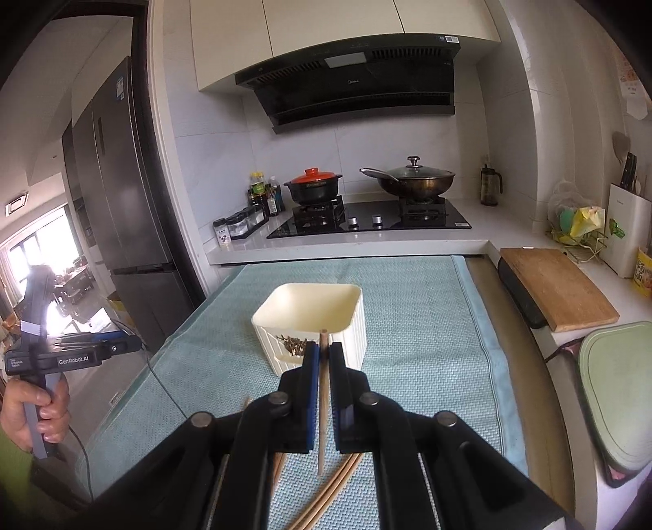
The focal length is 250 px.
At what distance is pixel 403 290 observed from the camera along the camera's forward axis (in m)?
0.598

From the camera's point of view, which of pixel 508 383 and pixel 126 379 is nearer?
pixel 508 383

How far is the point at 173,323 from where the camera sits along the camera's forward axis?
46.82 inches

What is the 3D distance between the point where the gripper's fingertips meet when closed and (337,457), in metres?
0.251

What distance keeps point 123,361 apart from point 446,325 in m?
2.549

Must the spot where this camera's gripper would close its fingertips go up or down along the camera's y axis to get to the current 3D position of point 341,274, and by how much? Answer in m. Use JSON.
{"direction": "up", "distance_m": 0.059}

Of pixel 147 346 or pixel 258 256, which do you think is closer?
pixel 258 256

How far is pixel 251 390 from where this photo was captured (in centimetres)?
40.9

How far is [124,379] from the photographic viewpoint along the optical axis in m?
1.507

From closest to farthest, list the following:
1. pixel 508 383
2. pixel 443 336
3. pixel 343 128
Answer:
pixel 508 383
pixel 443 336
pixel 343 128

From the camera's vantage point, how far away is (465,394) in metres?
0.318

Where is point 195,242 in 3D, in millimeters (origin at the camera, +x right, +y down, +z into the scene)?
(-495, -155, 883)

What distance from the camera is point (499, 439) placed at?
0.232m

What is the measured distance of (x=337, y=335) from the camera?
327 millimetres

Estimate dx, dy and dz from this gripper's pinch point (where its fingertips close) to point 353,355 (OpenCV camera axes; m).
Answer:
(0.047, 0.075, 0.240)

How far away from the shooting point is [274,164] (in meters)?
1.255

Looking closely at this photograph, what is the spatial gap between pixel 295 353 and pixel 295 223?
0.749 metres

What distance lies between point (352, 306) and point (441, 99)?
40.88 inches

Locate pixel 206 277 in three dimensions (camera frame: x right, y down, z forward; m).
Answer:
(-0.474, -0.021, 0.951)

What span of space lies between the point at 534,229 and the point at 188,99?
1.417 m

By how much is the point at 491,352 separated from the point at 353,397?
1.366 ft

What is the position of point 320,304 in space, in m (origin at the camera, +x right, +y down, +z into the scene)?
(-0.004, 0.040, 0.451)

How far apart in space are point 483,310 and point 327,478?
45.5 cm

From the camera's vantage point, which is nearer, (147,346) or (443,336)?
(443,336)

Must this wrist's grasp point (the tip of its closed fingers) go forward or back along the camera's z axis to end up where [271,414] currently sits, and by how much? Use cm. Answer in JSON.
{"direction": "back", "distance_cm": 6.1}

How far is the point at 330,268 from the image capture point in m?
0.751

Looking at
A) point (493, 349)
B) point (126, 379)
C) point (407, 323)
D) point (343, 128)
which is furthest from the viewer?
point (126, 379)
